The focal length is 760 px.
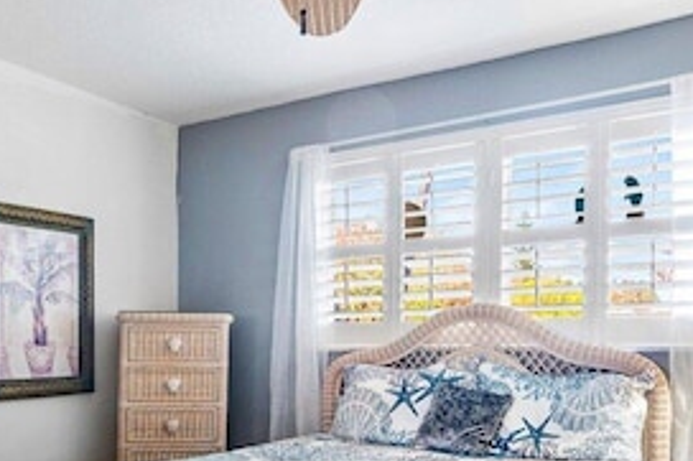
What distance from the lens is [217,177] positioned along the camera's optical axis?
457cm

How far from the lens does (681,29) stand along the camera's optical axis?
3280mm

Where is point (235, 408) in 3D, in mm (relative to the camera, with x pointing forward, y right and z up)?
(4296, -646, -1043)

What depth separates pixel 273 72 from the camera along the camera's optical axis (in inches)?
153

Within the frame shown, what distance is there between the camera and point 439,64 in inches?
150

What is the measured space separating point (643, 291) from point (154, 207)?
277 cm

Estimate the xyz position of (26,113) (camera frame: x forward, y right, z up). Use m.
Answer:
(3.83, -1.59, 0.56)

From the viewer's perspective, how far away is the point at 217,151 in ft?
15.1

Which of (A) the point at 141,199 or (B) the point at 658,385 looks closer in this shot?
(B) the point at 658,385

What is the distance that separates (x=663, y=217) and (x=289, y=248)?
1.87 meters

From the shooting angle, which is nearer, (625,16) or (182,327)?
(625,16)

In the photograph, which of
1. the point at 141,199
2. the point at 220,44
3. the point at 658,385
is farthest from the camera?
the point at 141,199

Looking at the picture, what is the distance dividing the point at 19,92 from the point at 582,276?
2821mm

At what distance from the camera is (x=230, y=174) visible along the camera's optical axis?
14.8ft

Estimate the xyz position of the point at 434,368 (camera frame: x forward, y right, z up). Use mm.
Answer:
(3338, 388, -622)

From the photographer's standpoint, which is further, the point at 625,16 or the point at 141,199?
the point at 141,199

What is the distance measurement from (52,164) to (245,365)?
1497 millimetres

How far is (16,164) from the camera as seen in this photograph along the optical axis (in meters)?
3.75

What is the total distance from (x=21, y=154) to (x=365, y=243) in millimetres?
1773

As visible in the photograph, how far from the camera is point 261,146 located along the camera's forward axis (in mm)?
4432

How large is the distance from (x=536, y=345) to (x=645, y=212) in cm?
72

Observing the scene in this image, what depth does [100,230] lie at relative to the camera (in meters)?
4.17

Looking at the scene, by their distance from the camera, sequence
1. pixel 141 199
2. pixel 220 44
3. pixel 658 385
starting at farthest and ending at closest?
pixel 141 199
pixel 220 44
pixel 658 385
